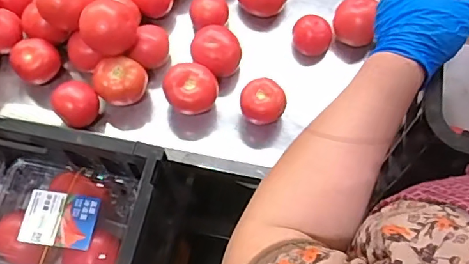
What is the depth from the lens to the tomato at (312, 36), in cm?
78.3
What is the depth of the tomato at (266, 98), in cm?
73.4
